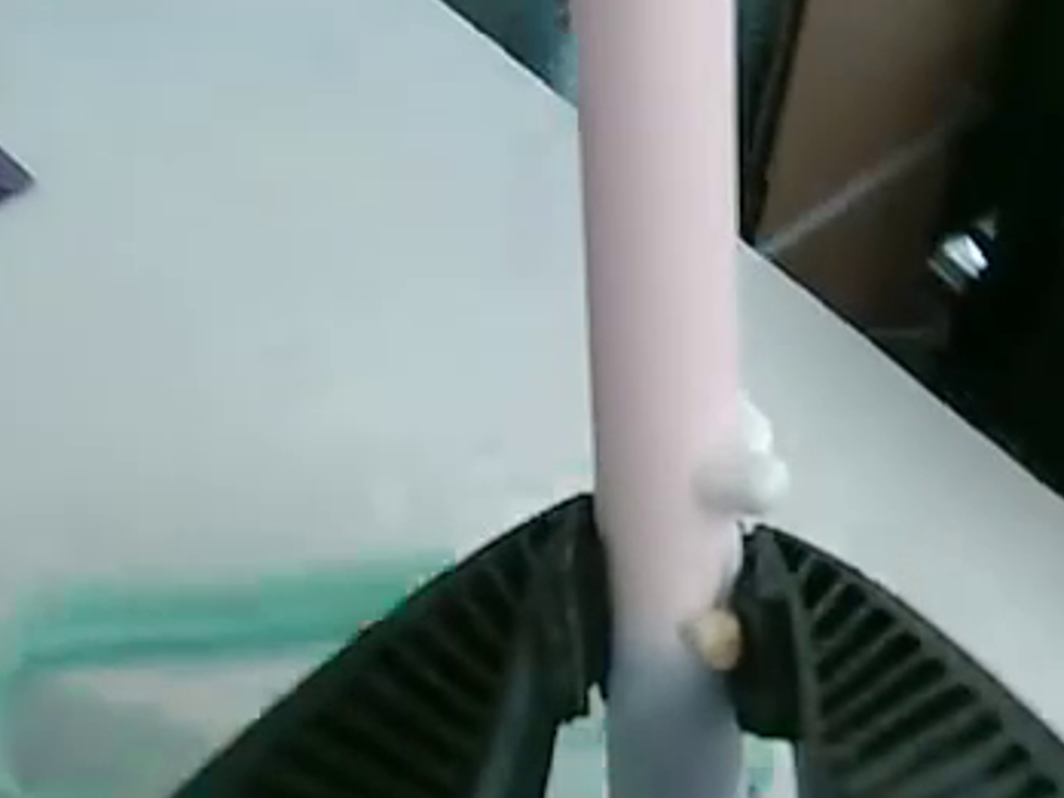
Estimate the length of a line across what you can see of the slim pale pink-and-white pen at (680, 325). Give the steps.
True span ~ 1.3 cm
Opposite edges: (591, 327), (734, 325)
Apparent span = sqrt((734 - 591)**2 + (327 - 325)**2) = 143 px
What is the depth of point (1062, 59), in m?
0.603
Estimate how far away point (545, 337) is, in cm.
52.2
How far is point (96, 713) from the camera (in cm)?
37.3
